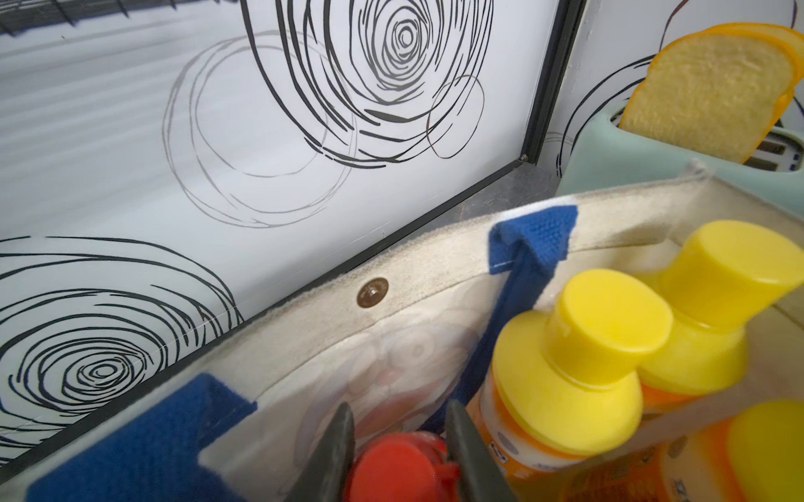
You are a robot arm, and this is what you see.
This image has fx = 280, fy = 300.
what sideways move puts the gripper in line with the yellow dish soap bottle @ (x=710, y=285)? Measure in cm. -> right by 10.5 centimeters
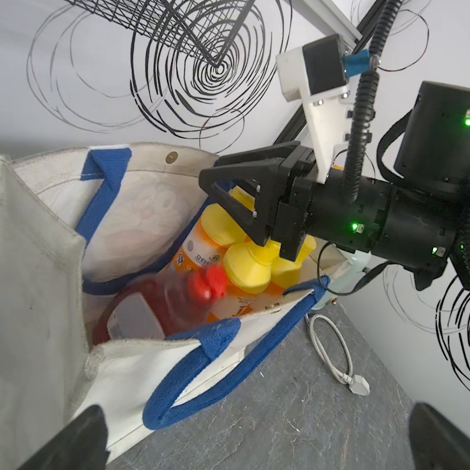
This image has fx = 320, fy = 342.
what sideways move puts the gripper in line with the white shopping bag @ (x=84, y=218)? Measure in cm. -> left by 14.5 centimeters
